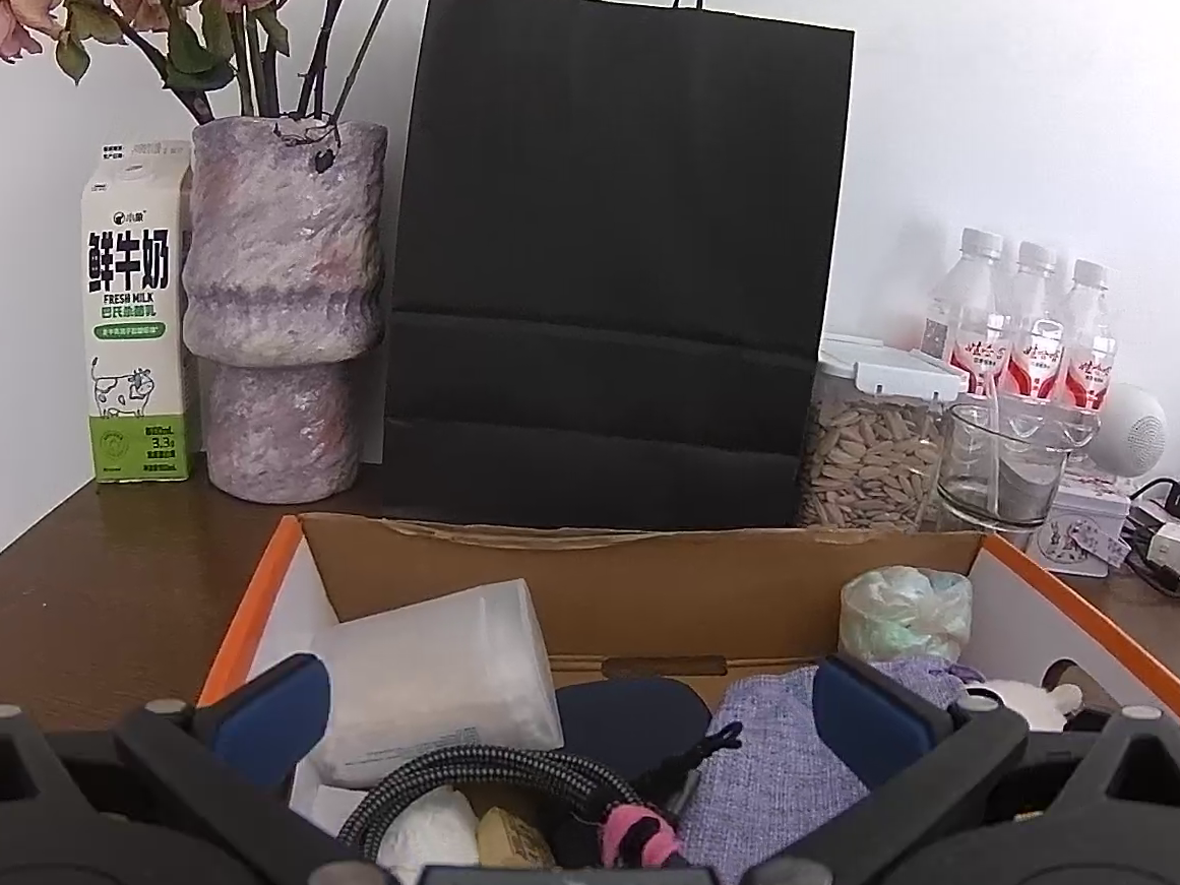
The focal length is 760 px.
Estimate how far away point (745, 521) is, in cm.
47.4
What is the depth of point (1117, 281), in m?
0.545
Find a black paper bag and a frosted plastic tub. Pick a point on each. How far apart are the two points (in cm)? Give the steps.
Black paper bag: at (609, 250), depth ≈ 42.5 cm
Frosted plastic tub: at (441, 688), depth ≈ 23.9 cm
Offset across the image ≈ 20.8 cm
Depth offset = 42.5 - 23.9 = 18.6 cm
Distance = √(offset across the image² + depth offset²) = √(20.8² + 18.6²) = 27.9 cm
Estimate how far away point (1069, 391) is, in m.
0.524
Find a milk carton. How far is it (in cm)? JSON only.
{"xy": [138, 322], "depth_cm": 43.8}
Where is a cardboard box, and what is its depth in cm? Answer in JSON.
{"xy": [650, 575], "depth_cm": 32.1}
